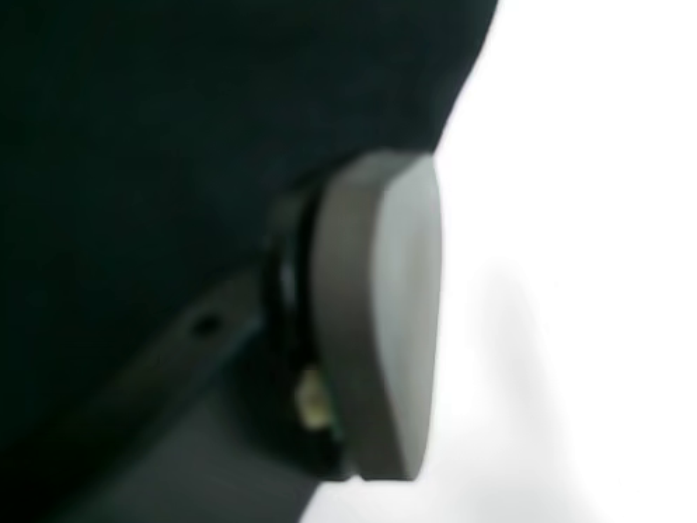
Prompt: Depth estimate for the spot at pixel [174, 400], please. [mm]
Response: 78 mm

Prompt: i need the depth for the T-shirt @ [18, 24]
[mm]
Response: 232 mm

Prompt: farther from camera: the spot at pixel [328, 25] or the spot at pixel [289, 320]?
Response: the spot at pixel [328, 25]

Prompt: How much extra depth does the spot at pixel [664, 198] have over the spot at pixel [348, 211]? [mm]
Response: 106 mm

